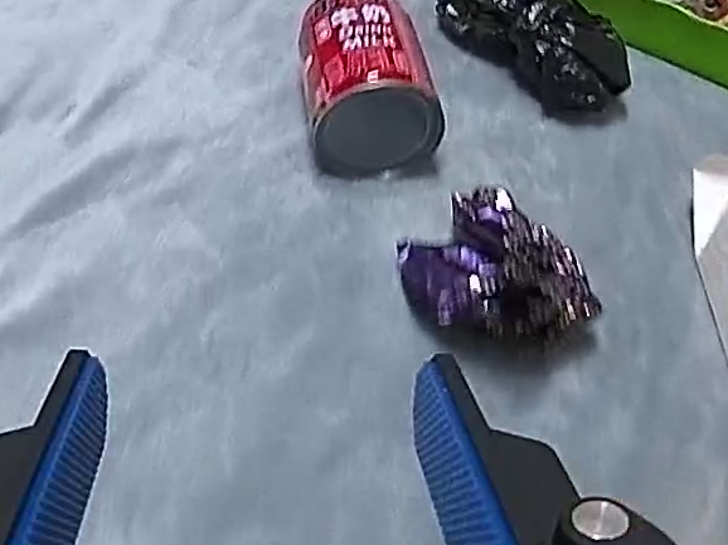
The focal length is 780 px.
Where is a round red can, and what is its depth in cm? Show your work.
Position in the image: (372, 93)
Edges: (302, 88), (429, 71)
Span in pixels = √((429 - 302)² + (88 - 71)²) = 128 px
True span ≈ 6.0 cm
Depth = focal length × true span / span in pixels = 780 × 6.0 / 128 = 36.6 cm
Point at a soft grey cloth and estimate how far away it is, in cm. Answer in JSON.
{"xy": [132, 151], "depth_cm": 38.3}
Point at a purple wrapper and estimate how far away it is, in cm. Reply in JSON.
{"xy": [494, 271], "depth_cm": 30.2}
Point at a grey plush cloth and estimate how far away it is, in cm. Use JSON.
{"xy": [208, 502], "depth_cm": 26.2}
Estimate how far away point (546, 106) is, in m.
0.417
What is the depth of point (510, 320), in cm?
29.6
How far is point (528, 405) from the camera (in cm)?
29.1
